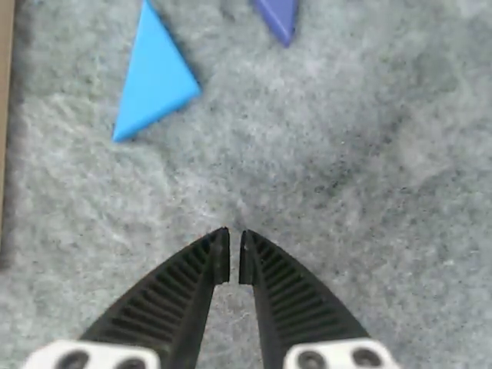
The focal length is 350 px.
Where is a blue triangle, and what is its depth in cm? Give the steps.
Position in the image: (152, 74)
Edge pixels: (127, 69), (199, 86)
Span in the image = sqrt((199 - 127)**2 + (86 - 69)**2) = 74 px
Real span ~ 2.4 cm
Distance from the camera = focal length * real span / span in the image = 350 * 2.4 / 74 = 11.4 cm
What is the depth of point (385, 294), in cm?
14.4
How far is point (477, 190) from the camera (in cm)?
14.1
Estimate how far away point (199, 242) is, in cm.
11.6
